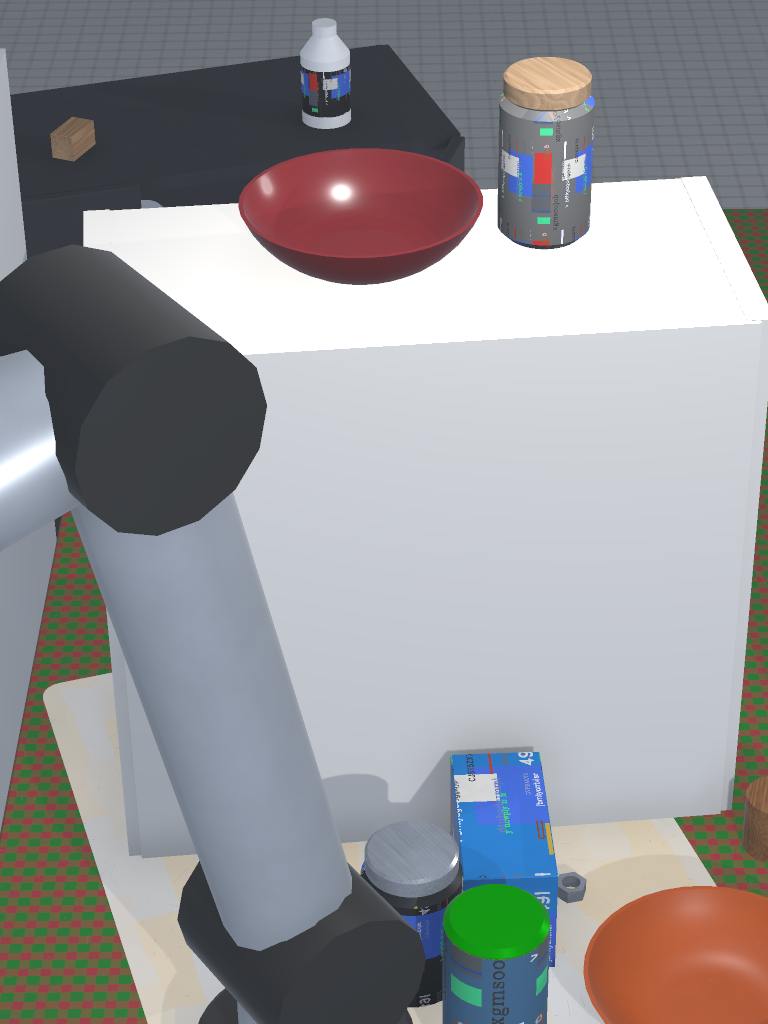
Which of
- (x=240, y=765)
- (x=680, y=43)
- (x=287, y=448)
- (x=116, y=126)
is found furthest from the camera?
(x=680, y=43)

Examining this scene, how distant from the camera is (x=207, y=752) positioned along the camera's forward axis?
132.1 centimetres

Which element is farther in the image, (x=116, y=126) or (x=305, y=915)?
(x=116, y=126)

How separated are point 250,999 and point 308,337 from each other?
408mm

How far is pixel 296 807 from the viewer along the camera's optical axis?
136.9 cm

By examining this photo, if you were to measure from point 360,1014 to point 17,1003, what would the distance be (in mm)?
272

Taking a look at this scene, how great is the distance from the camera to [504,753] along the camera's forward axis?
5.536ft

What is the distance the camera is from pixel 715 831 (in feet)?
5.711

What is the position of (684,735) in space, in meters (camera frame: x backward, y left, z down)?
(-1.712, -0.212, 0.157)

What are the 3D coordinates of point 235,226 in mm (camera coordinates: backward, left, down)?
(-1651, 101, -194)

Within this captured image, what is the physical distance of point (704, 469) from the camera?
158.9cm

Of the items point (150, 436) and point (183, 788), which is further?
point (183, 788)

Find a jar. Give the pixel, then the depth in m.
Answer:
[545,152], 1.572 m

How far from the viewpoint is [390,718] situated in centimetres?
167.7

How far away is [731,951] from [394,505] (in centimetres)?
37.7

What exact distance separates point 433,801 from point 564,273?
0.394m

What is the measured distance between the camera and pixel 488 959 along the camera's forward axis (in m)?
1.470

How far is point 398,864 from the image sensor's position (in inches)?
60.91
